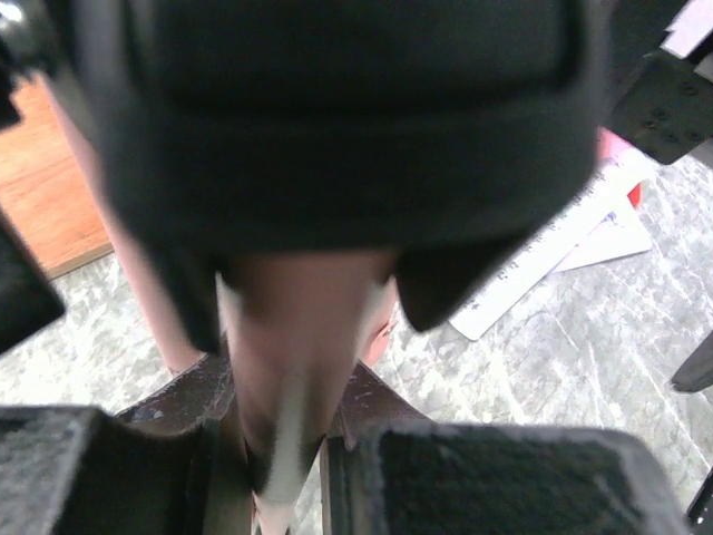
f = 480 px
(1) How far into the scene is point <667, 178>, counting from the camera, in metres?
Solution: approx. 0.550 metres
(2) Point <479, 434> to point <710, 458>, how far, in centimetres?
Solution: approx. 44.9 centimetres
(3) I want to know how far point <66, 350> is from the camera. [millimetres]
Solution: approx. 309 millimetres
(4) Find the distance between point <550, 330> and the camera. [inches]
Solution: approx. 16.1 inches
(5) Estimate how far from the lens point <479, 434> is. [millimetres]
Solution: approx. 34 millimetres
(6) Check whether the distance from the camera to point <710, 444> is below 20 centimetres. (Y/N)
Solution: N
